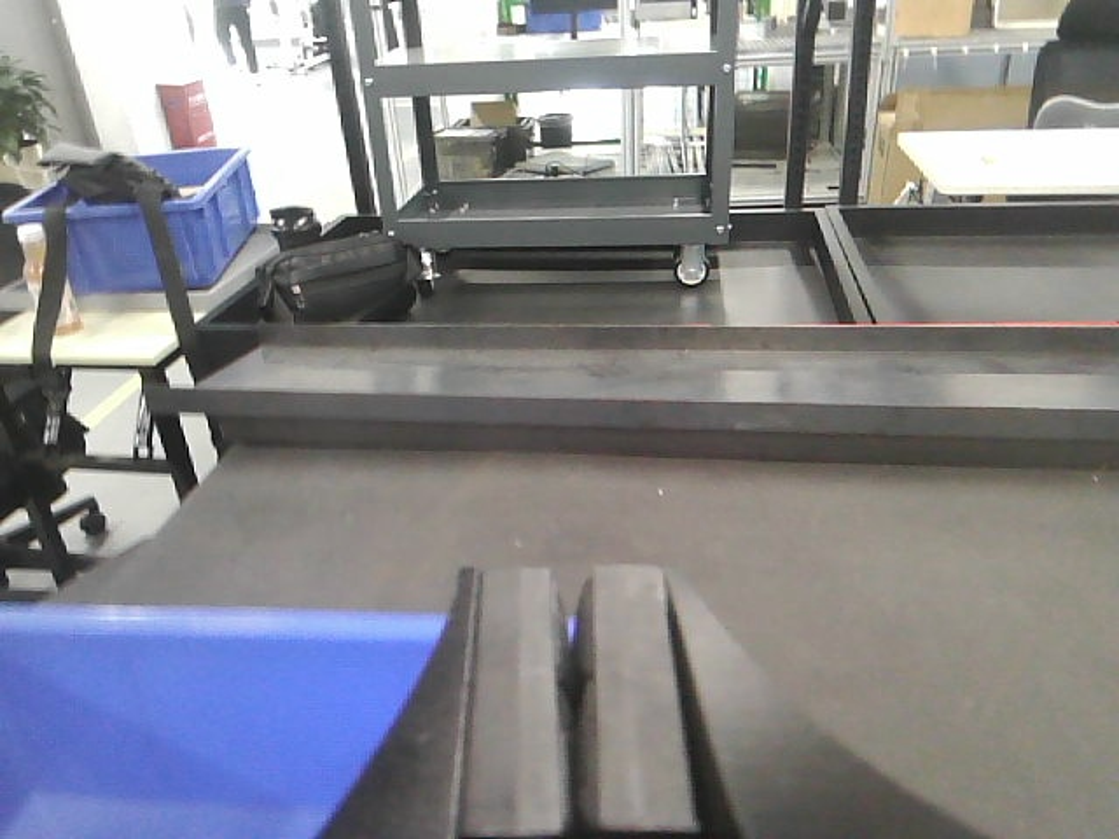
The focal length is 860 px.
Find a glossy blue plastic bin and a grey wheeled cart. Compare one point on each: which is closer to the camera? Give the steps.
Glossy blue plastic bin: at (158, 724), depth ≈ 60.0 cm
Grey wheeled cart: at (682, 210), depth ≈ 171.2 cm
Compare the depths: 60.0 < 171.2
Answer: glossy blue plastic bin
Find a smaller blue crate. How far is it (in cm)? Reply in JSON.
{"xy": [212, 222], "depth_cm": 157.2}
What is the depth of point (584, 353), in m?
1.21
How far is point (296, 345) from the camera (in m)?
1.30
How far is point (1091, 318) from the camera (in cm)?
146.6
